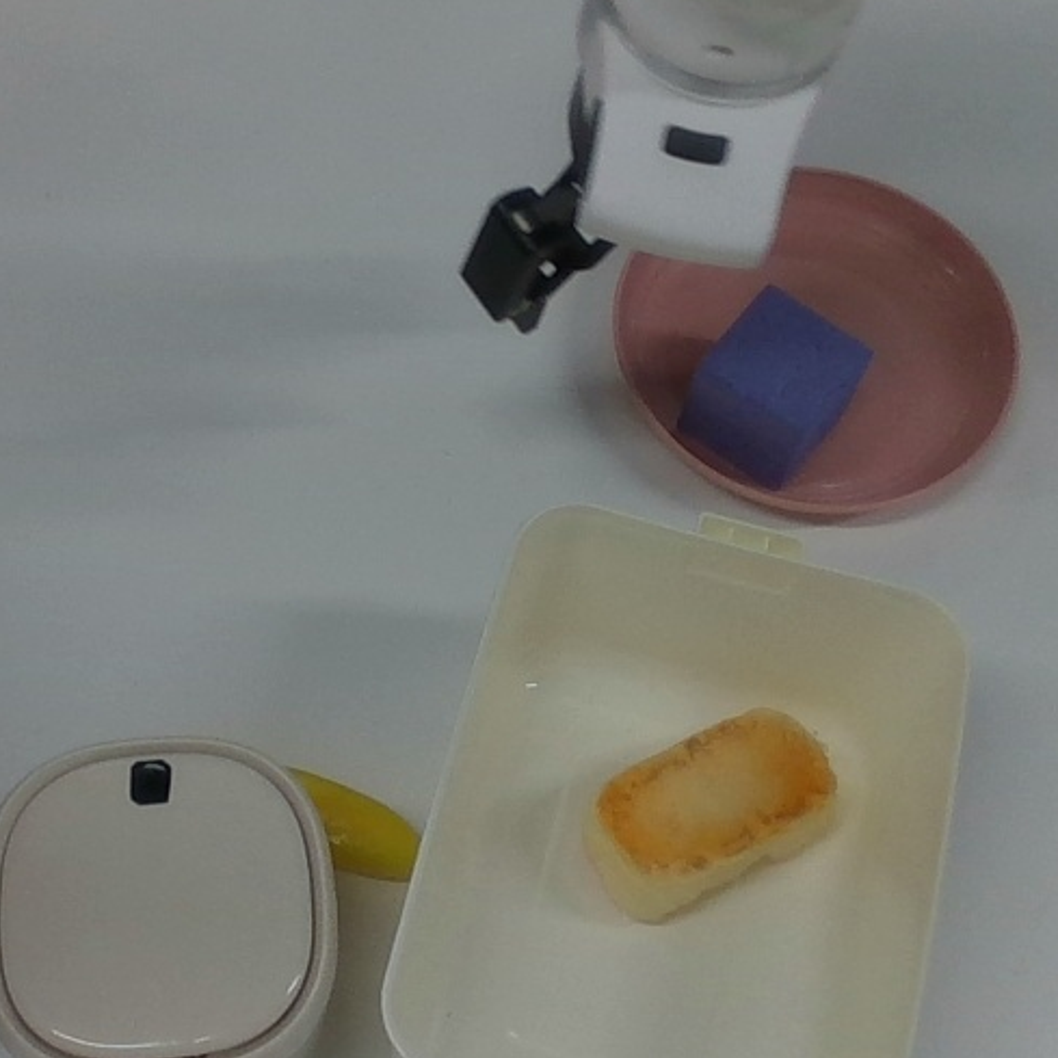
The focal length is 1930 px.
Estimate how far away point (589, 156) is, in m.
0.644
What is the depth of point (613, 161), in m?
0.637
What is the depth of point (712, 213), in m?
0.636
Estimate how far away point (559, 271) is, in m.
0.778
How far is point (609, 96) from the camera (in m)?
0.637
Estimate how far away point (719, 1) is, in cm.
58.9
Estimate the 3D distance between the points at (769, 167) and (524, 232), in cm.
12.1
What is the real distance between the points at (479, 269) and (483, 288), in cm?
0.8
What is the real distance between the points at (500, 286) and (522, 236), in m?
0.033
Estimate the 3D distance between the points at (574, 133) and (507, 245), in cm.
5.1
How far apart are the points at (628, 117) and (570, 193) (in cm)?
10.8
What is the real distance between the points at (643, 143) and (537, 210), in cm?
10.5
